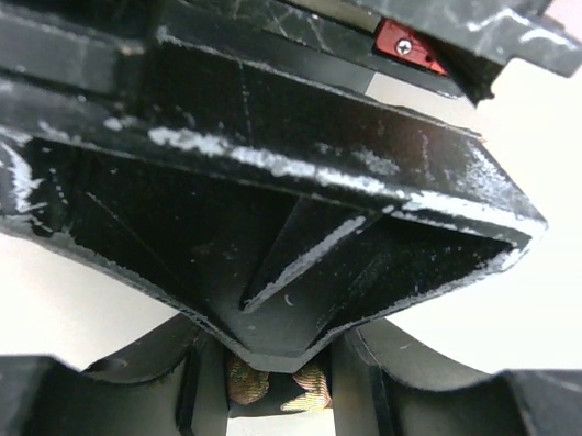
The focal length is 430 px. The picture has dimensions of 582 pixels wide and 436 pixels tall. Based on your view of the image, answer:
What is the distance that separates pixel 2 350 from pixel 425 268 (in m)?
0.159

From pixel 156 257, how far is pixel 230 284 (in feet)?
0.050

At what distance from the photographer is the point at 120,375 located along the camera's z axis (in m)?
0.065

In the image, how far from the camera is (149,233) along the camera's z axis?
2.57 inches

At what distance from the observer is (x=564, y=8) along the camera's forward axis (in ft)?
0.461

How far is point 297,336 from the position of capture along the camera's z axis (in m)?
0.094

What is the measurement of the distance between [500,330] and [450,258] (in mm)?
106

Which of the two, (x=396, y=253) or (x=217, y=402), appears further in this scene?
(x=217, y=402)

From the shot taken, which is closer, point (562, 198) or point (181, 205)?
point (181, 205)

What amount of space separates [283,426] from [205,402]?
83 millimetres

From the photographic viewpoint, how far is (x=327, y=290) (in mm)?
81

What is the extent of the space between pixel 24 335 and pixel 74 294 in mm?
25

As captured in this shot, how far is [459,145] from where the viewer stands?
0.064 m

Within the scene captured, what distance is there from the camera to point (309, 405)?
130mm

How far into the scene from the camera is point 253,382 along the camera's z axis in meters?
0.124

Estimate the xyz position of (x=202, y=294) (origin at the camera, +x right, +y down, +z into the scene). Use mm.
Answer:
(-16, 14, 79)

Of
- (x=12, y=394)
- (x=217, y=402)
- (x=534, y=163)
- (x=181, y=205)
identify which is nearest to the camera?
(x=12, y=394)

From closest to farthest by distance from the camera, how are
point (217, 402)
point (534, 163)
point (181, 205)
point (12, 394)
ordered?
point (12, 394) → point (181, 205) → point (217, 402) → point (534, 163)

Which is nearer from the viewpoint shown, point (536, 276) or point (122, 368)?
point (122, 368)

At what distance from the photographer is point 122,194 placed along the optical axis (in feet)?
0.196

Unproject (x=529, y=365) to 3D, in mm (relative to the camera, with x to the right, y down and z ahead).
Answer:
(87, 54, 157)

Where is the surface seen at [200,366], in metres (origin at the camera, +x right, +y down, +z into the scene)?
(-0.018, 0.029, 0.082)

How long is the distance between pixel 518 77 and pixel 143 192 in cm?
13.4
